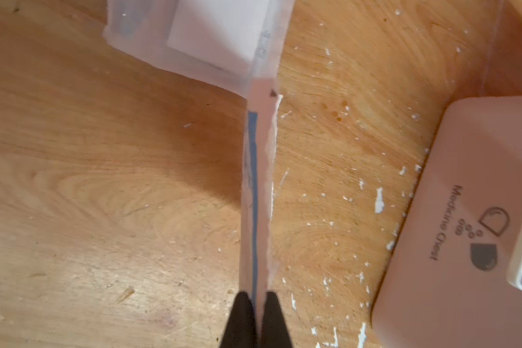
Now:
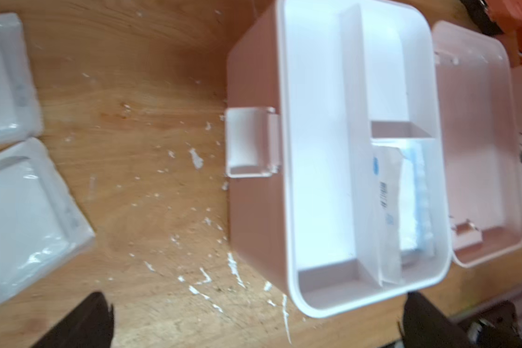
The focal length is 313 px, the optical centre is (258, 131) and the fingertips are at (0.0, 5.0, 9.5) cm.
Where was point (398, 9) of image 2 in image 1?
out of view
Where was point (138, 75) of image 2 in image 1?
[369, 79]
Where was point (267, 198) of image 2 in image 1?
out of view
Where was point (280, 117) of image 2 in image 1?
out of view
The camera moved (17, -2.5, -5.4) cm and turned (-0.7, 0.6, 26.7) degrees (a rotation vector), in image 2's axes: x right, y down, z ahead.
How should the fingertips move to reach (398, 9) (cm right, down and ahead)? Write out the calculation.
In image 1: out of view, so can't triangulate
Depth ≈ 26.5 cm
Right of the camera ≈ 11.9 cm
Down from the camera ≈ -9.7 cm
Offset = (right, down, depth) - fingertips = (11.9, -9.7, 26.5) - (0.0, 5.0, 9.5) = (11.9, -14.7, 17.0) cm
Would the fingertips close on that exact spot? no
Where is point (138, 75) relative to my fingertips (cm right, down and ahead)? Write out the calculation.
In image 1: (369, 79)
Lens distortion: small
With the camera's turn undone = (369, 79) rotated by (0.7, -0.6, -26.7) degrees = (330, 32)
Disparity in x = 330 - 138 = 192 px
Pixels from centre = 330 - 258 = 72 px
Depth = (focal length × move right - pixels from centre × move ahead) / disparity = (313 × 17 - 72 × (-5.4)) / 192 = (5321 - (-388.8)) / 192 = 5709.8 / 192 = 29.7 cm
Right of the camera ≈ -11.4 cm
Down from the camera ≈ -4.9 cm
Offset = (right, down, depth) - fingertips = (-11.4, -4.9, 29.7) - (0.0, 5.0, 9.5) = (-11.4, -9.9, 20.2) cm
Would the fingertips close on that exact spot? no
